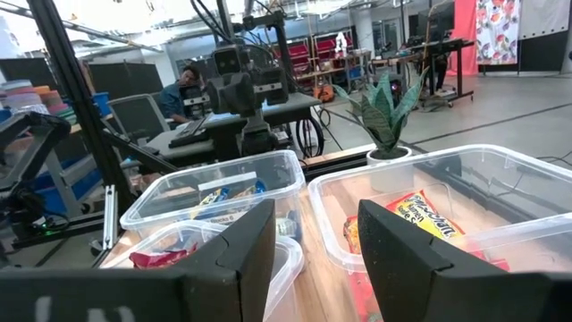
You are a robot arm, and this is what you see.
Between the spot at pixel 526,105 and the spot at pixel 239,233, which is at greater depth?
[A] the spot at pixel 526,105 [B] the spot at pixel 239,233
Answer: A
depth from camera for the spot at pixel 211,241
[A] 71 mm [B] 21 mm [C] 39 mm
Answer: A
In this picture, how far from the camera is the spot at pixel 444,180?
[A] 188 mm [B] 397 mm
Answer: B
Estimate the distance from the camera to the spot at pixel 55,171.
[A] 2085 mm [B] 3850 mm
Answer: A
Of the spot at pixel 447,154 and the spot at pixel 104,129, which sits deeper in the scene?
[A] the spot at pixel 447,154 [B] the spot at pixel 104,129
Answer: B
